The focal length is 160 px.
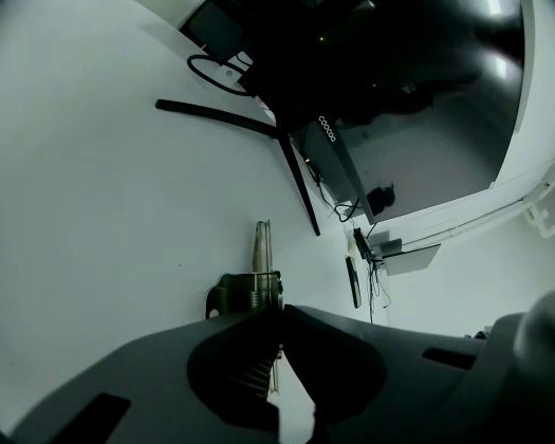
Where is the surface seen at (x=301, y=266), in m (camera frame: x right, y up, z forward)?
(0.037, -0.069, 0.236)

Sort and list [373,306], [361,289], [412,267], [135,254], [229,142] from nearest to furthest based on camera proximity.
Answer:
[135,254], [229,142], [361,289], [373,306], [412,267]

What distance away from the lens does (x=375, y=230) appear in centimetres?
101.1

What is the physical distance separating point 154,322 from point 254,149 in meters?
0.240

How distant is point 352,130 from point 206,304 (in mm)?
265

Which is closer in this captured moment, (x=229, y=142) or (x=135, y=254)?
(x=135, y=254)

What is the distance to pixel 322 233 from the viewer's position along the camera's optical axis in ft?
1.196

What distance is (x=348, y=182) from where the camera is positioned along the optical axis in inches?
18.89

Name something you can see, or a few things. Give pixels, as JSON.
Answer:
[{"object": "clip", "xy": [258, 269]}]

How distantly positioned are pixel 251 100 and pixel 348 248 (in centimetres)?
52.6

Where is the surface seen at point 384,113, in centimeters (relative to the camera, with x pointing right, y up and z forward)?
(14.0, 14.5, 16.6)

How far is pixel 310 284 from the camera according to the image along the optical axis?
23.8 cm

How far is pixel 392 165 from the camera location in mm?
234

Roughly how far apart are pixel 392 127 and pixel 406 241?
1.478m

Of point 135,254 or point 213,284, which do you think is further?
point 213,284

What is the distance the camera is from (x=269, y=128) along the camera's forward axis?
25.2cm

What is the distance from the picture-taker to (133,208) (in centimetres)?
8.6

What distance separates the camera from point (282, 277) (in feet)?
0.624
